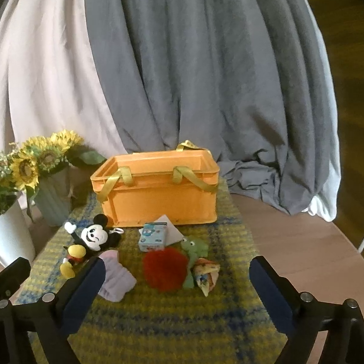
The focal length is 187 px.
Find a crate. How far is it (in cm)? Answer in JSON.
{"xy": [158, 189], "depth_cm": 41.4}
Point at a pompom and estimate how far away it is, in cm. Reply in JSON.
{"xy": [165, 267], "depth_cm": 28.0}
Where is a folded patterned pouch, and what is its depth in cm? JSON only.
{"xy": [206, 273], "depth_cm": 29.4}
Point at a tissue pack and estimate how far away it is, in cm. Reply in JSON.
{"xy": [153, 236], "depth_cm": 37.9}
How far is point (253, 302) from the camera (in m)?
0.261
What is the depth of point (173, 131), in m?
0.535
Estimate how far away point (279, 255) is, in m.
0.354
